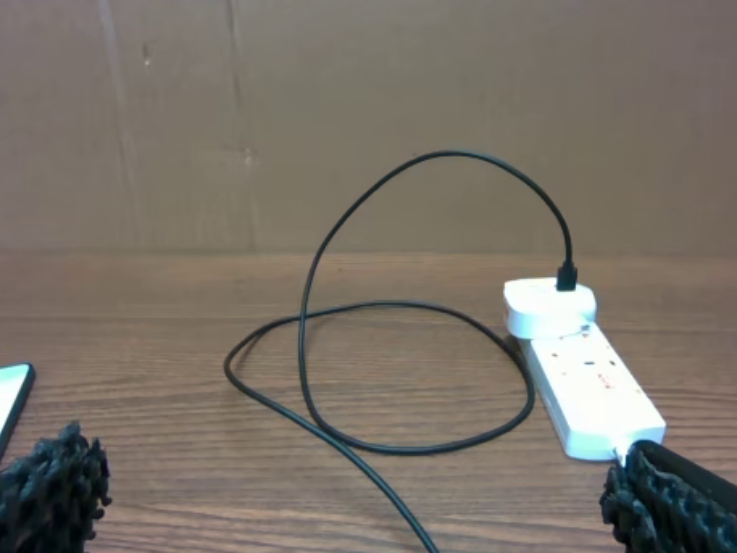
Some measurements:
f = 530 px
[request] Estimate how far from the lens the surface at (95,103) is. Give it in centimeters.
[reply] Around 59.4 centimeters
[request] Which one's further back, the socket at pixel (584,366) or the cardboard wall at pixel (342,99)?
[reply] The cardboard wall
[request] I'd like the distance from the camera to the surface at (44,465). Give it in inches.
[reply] Around 3.1 inches
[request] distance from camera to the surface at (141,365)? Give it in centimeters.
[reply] Around 44.0 centimeters
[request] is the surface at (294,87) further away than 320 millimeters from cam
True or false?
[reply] True
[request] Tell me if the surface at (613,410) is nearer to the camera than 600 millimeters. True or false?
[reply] True
